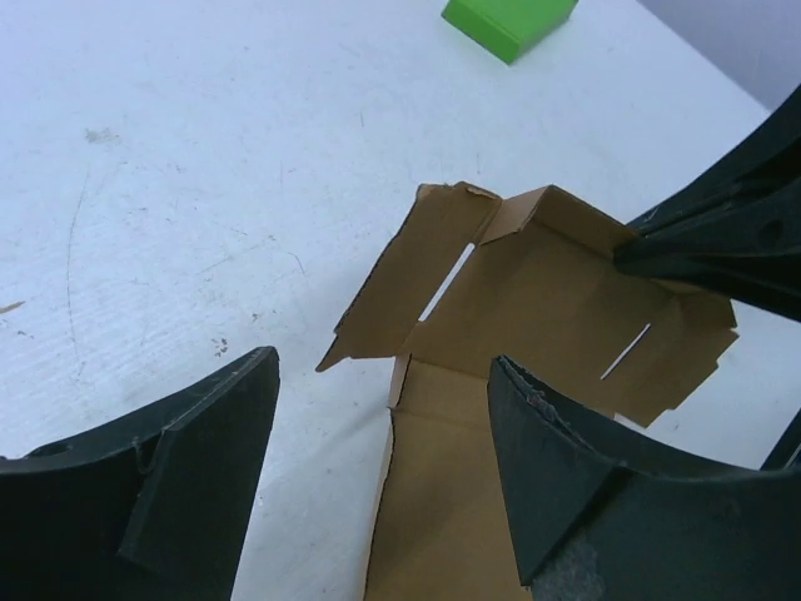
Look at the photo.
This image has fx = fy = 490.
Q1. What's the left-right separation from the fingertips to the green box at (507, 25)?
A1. It's 0.102m right.

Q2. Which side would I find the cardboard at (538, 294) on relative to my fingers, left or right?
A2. For the cardboard at (538, 294), it's right.

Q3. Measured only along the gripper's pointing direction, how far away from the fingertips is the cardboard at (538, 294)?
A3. Approx. 0.064m.

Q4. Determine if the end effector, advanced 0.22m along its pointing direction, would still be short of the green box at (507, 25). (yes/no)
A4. Yes.

